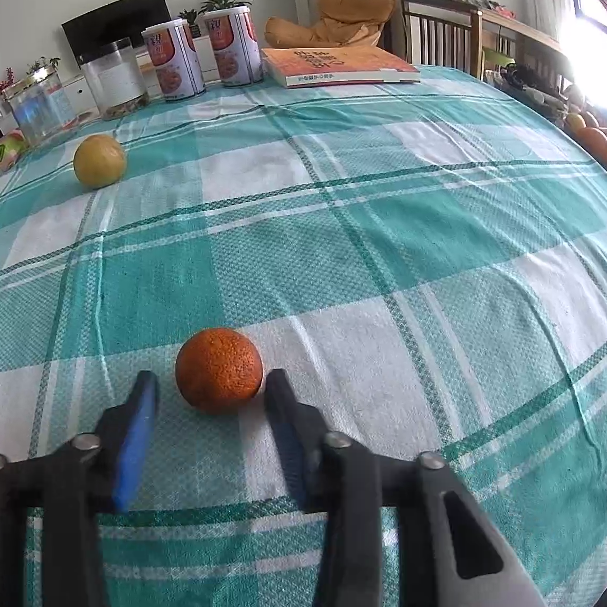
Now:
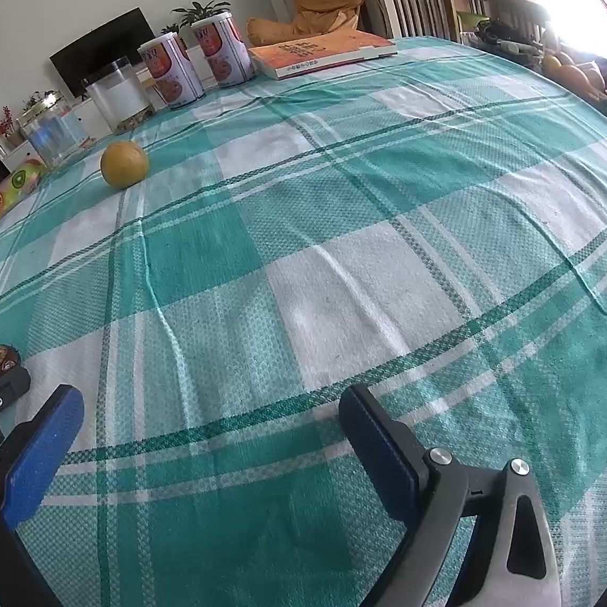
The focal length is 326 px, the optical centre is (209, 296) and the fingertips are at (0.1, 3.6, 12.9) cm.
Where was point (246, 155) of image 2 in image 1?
[235, 174]
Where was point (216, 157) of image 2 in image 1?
[201, 170]
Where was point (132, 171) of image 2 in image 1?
[106, 171]
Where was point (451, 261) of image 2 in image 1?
[445, 364]
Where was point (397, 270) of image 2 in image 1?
[380, 367]
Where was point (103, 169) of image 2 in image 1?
[76, 163]
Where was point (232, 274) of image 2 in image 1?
[189, 332]
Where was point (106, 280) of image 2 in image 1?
[55, 305]
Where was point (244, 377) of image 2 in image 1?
[183, 470]
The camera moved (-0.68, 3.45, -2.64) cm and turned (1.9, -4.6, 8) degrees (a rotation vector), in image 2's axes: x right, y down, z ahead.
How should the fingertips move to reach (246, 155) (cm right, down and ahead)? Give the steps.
In image 1: (235, 174)
Lens distortion: too large to triangulate
Depth by eye ≈ 25.6 cm
Right of the camera ≈ 3.1 cm
Down from the camera ≈ -11.9 cm
Offset = (right, down, depth) - fingertips = (3.1, -11.9, 25.6) - (0.1, 3.6, 12.9) = (3.0, -15.5, 12.7) cm
Would closing now pinch that exact spot? no
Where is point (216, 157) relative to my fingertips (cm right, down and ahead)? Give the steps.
In image 1: (201, 170)
Lens distortion: too large to triangulate
Depth by eye ≈ 27.4 cm
Right of the camera ≈ 0.6 cm
Down from the camera ≈ -12.5 cm
Offset = (right, down, depth) - fingertips = (0.6, -12.5, 27.4) - (0.1, 3.6, 12.9) = (0.5, -16.1, 14.5) cm
Would closing now pinch that exact spot? no
